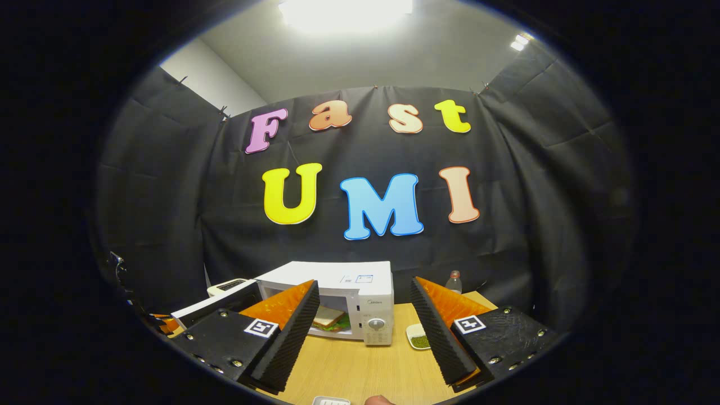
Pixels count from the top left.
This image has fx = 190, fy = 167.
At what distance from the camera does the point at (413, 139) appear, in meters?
0.810 m.

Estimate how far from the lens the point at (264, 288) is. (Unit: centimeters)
43.3 cm.

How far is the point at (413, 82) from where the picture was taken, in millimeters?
1783 mm.

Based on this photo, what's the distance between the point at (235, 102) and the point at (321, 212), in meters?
2.137 m.

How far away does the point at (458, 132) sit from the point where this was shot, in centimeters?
79.2 cm.

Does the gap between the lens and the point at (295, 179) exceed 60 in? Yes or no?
No.

